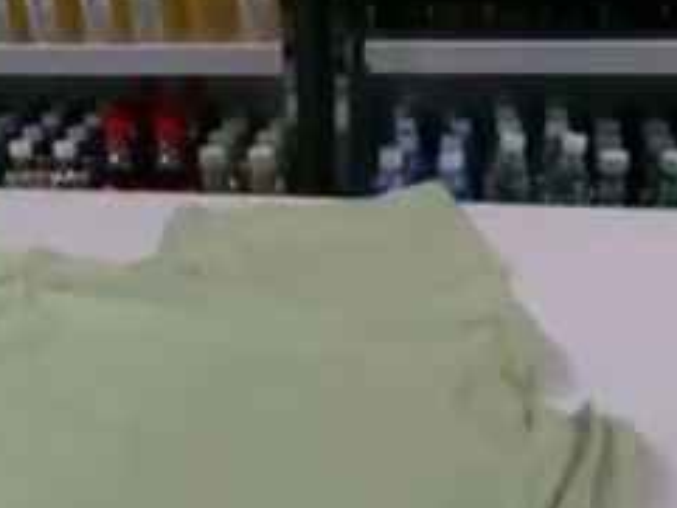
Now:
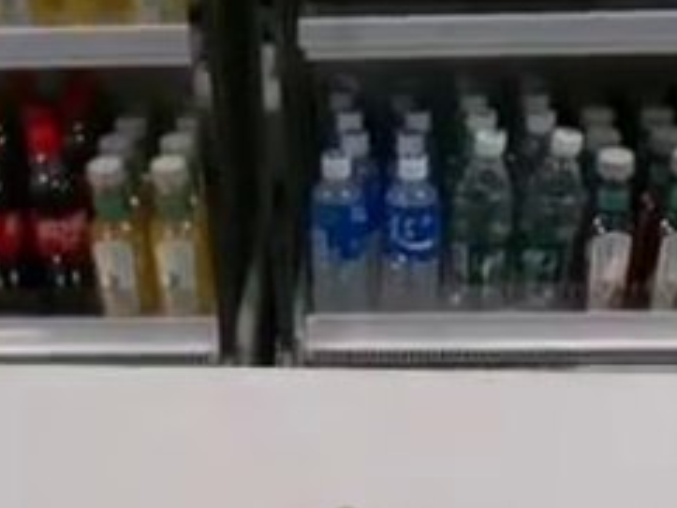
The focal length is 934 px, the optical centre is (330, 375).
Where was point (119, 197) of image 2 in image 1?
[221, 175]
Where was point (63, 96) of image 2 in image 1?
[182, 101]
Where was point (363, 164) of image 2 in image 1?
[413, 156]
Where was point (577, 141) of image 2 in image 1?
[583, 142]
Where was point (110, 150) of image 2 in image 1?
[217, 140]
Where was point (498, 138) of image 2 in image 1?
[520, 139]
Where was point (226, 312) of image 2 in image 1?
hidden
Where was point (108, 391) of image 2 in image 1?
[221, 203]
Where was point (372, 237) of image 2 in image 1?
hidden
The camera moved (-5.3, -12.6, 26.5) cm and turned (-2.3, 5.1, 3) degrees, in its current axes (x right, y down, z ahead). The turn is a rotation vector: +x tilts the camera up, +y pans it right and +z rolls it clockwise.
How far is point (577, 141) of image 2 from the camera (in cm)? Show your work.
Same point in image 1: (583, 142)
Lens distortion: small
Without the rotation = (583, 142) rotated by (2.3, -5.1, -3) degrees = (485, 96)
Parallax in x = 485 - 577 = -92 px
Pixels from centre = 485 - 330 = 155 px
Depth = (focal length * move right - pixels from centre * move ahead) / parallax = (934 * (-5.3) - 155 * 26.5) / (-92) = (-4950.2 - 4107.5) / (-92) = -9057.7 / (-92) = 98.5 cm
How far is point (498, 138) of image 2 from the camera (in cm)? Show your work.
Same point in image 1: (520, 139)
Lens distortion: small
Without the rotation = (520, 139) rotated by (2.3, -5.1, -3) degrees = (423, 95)
Parallax in x = 423 - 498 = -75 px
Pixels from centre = 423 - 330 = 93 px
Depth = (focal length * move right - pixels from centre * move ahead) / parallax = (934 * (-5.3) - 93 * 26.5) / (-75) = (-4950.2 - 2464.5) / (-75) = -7414.7 / (-75) = 98.9 cm
